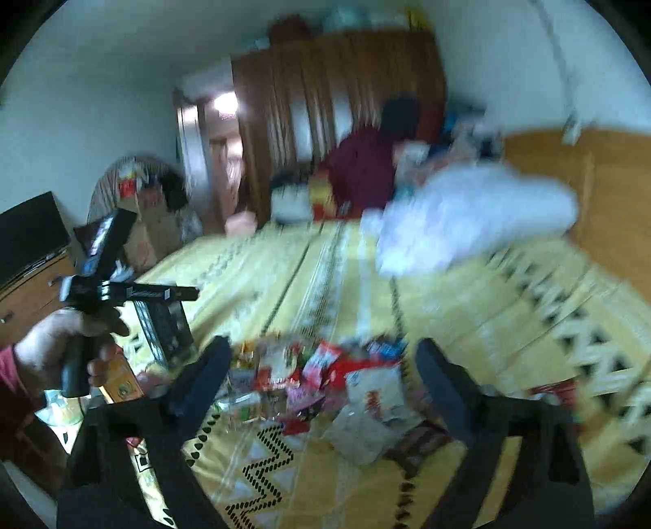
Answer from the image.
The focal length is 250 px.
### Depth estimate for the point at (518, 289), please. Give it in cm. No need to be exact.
47 centimeters

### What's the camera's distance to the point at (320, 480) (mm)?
251 millimeters

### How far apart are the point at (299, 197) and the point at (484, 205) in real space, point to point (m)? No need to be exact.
1.46 meters

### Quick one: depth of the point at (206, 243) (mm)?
1425 millimeters

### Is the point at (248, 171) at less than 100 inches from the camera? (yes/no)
yes

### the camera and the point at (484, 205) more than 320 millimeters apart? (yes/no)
yes

